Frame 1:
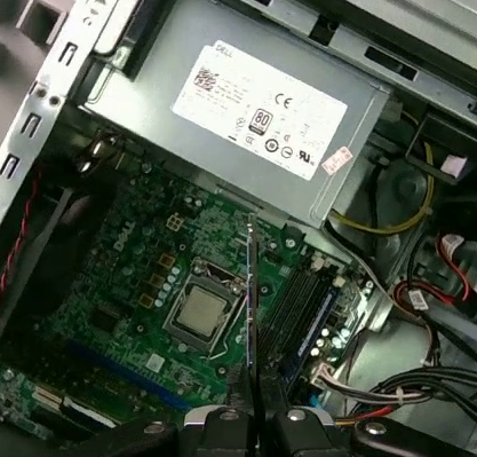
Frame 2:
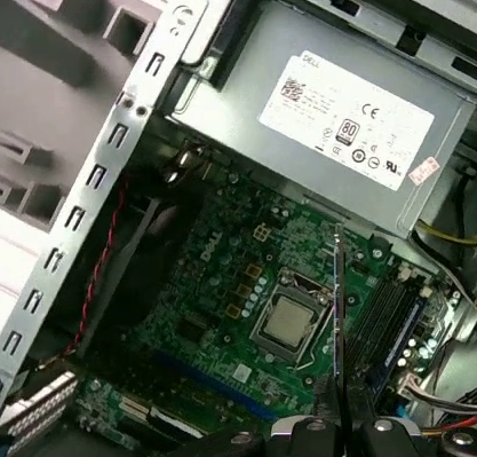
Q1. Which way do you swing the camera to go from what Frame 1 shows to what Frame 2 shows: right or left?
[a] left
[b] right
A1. [a]

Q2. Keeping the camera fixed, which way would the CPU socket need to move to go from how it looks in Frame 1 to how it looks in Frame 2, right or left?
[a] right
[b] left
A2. [a]

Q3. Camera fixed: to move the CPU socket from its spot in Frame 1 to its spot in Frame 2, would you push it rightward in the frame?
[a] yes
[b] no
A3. [a]

